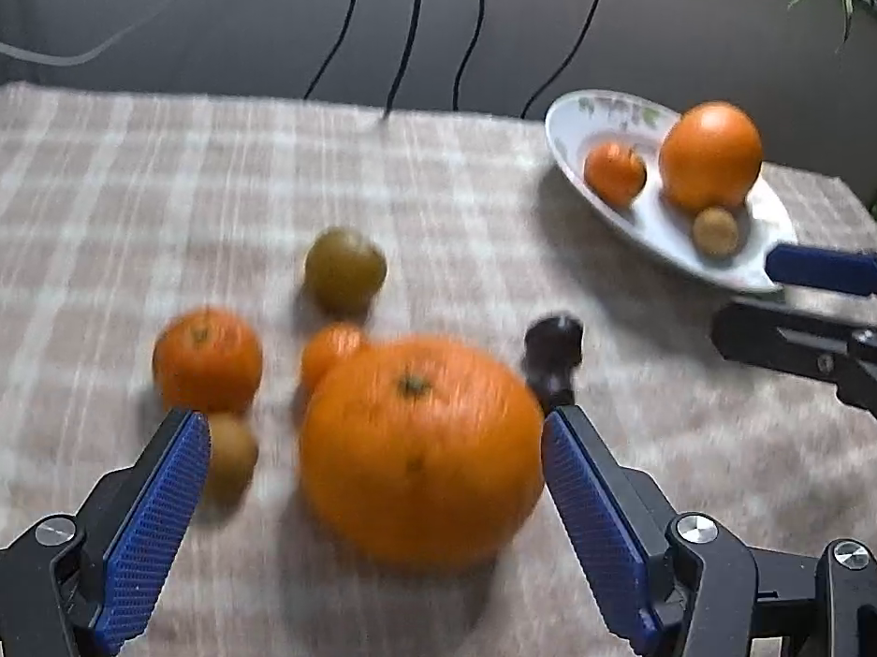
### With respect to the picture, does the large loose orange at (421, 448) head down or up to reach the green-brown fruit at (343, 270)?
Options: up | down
up

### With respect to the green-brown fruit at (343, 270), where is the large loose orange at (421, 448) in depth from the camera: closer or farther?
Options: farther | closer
closer

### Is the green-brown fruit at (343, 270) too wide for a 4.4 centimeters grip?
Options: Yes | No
No

